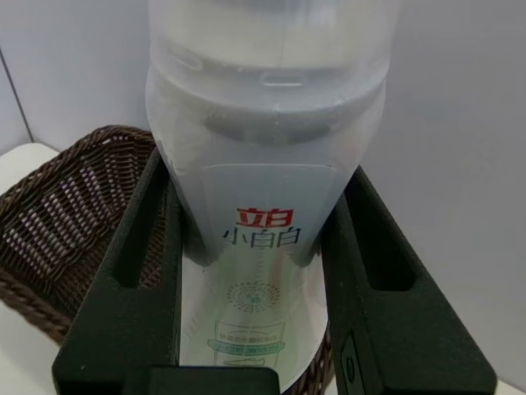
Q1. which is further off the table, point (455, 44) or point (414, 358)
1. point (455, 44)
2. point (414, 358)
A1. 2. point (414, 358)

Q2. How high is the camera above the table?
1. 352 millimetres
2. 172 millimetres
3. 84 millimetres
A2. 1. 352 millimetres

